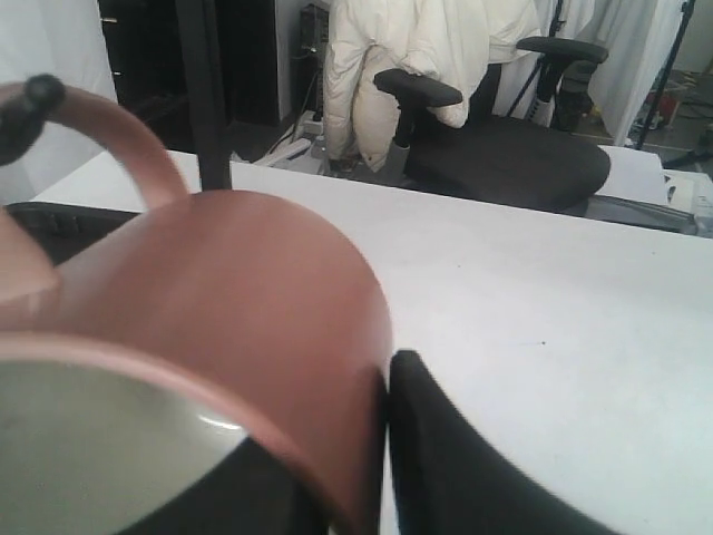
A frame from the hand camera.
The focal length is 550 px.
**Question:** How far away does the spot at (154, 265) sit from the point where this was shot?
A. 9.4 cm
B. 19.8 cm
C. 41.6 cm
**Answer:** A.

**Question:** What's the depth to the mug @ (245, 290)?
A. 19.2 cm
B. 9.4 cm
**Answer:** B.

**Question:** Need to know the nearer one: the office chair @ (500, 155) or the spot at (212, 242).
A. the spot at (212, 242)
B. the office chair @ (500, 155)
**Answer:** A.

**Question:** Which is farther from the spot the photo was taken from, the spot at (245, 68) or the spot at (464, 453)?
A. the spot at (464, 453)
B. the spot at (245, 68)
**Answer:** B.

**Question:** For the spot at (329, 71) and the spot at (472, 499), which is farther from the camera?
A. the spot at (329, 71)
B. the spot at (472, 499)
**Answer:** A.

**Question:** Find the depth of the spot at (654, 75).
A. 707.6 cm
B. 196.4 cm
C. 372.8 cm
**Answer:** B.

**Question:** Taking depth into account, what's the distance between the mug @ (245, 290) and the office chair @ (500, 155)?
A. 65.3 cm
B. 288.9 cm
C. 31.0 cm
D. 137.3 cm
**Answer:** D.

